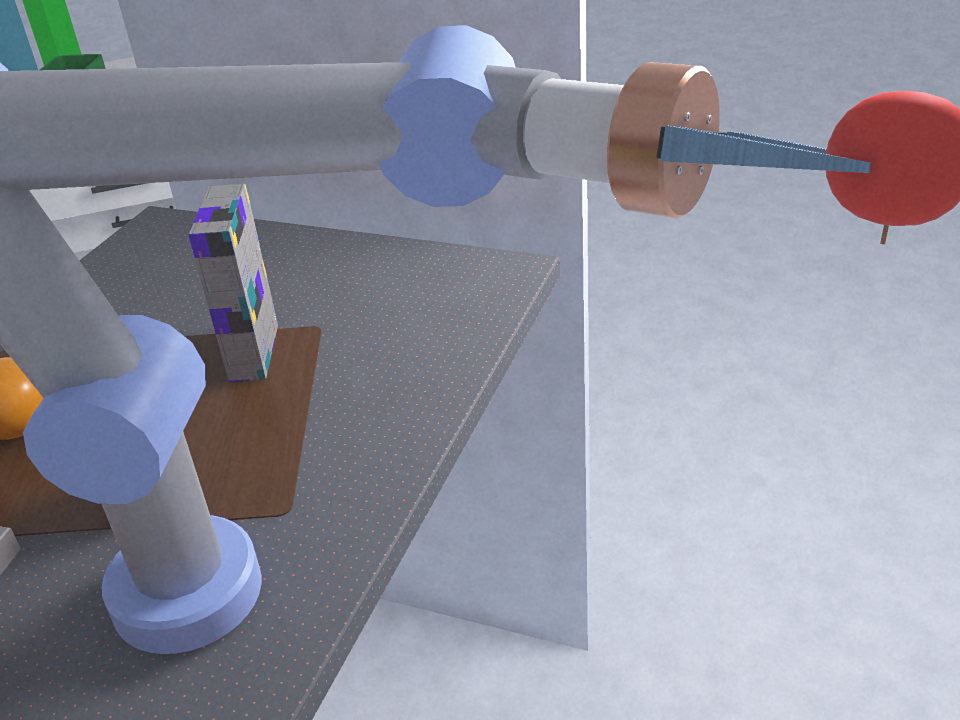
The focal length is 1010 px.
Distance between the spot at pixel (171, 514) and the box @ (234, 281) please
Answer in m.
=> Roughly 0.294 metres.
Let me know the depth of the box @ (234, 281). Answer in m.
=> Somewhere near 0.920 metres.
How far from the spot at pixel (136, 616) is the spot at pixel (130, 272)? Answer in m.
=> Estimated: 0.570 metres.
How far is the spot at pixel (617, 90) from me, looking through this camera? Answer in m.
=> It's about 0.574 metres away.
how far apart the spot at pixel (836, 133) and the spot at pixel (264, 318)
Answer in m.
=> The distance is about 0.635 metres.
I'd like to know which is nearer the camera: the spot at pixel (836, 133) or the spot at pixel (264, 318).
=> I'd say the spot at pixel (836, 133).
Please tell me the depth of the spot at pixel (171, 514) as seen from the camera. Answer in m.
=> 0.686 metres.
